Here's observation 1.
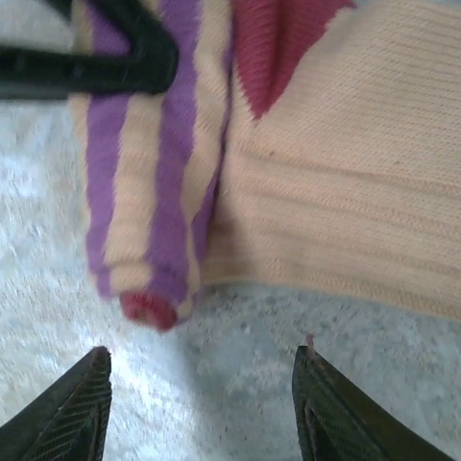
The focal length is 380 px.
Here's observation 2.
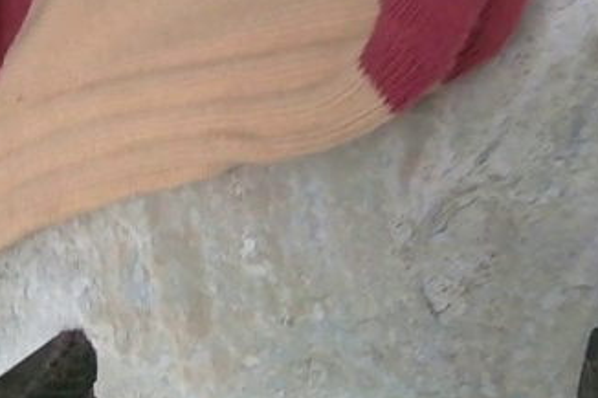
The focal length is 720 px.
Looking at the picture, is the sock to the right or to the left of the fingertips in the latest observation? left
